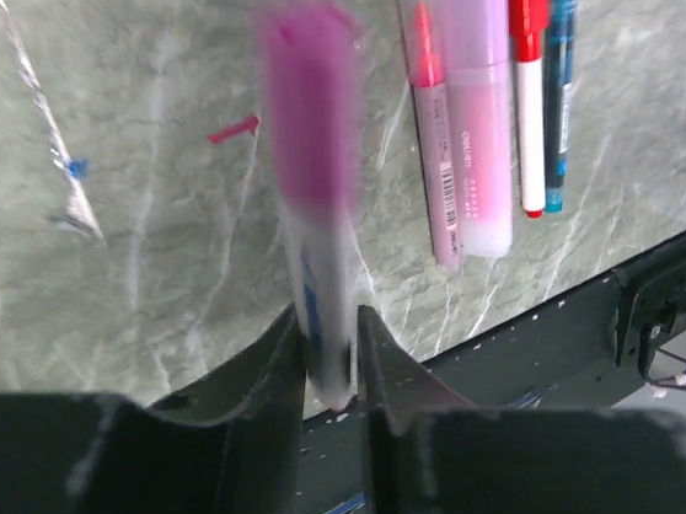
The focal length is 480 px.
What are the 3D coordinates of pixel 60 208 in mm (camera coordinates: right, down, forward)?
(-79, -14, 135)

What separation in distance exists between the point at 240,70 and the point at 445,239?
102mm

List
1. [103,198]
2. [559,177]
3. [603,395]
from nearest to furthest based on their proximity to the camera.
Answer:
[103,198] < [559,177] < [603,395]

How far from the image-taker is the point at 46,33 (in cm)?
11.9

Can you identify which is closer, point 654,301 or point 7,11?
point 7,11

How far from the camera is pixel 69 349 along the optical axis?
5.99 inches

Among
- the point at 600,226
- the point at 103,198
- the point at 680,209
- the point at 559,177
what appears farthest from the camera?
the point at 680,209

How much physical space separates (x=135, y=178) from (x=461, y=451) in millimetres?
134

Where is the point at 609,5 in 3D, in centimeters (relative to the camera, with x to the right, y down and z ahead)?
(11.3, -10.7, 20.1)

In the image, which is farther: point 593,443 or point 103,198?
point 103,198

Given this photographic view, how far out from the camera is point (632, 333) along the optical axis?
31.2 centimetres

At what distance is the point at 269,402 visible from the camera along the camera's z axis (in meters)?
0.08

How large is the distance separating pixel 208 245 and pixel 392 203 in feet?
0.24

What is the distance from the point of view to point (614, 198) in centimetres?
25.7

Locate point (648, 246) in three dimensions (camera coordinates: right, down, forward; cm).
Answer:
(19.1, -0.7, 29.4)

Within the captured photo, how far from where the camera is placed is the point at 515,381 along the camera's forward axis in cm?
27.8

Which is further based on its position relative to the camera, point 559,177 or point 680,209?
point 680,209

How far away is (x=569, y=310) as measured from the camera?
0.909 ft

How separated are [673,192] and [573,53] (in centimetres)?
13.8

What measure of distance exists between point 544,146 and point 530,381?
0.15m

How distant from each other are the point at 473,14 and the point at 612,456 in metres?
0.15

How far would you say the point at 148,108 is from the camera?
0.14 metres

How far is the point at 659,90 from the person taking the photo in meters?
0.24
